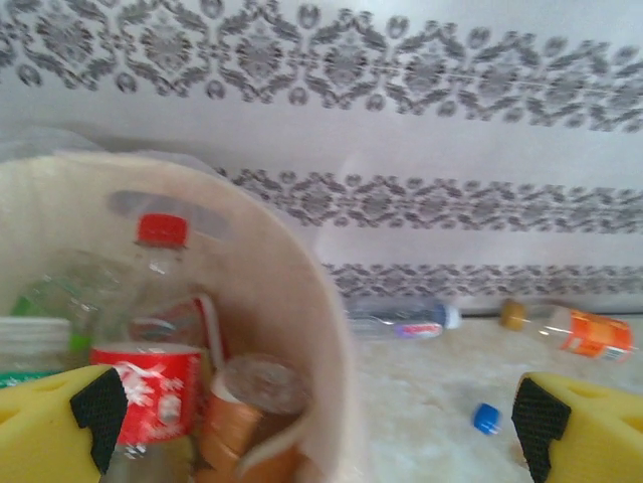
How much does the wrist need to advance for the fingertips to be even with the bin at <277, 302>?
0.145m

By how much, and which way, is the bin at <277, 302> off to the side of the gripper?
left 0.026m

